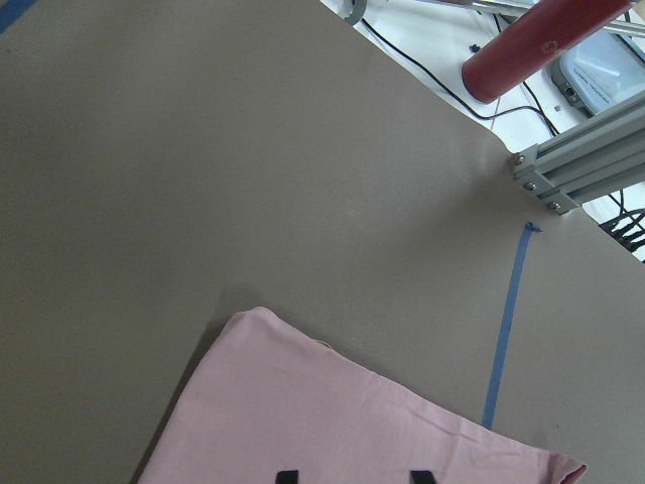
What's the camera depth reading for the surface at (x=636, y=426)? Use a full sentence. The z-distance from the camera to the surface at (x=636, y=426) is 16.3 inches.
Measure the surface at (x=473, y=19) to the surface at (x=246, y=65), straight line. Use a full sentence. The real-world distance between the surface at (x=473, y=19) and the surface at (x=246, y=65) is approximately 17.9 inches.
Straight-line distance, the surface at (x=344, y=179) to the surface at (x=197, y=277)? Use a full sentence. A string stretched from the surface at (x=344, y=179) to the surface at (x=197, y=277) would measure 5.1 inches.
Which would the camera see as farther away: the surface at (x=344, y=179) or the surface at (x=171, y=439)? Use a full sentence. Checking the surface at (x=344, y=179) against the surface at (x=171, y=439), the farther from the camera turns out to be the surface at (x=344, y=179).
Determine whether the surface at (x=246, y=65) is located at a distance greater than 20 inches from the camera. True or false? false
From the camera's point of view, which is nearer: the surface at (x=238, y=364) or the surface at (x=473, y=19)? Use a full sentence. The surface at (x=238, y=364) and the surface at (x=473, y=19) differ in depth, and the closer of them is the surface at (x=238, y=364).
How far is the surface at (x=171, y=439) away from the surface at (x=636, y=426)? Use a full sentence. The surface at (x=171, y=439) and the surface at (x=636, y=426) sit about 15.8 inches from each other.
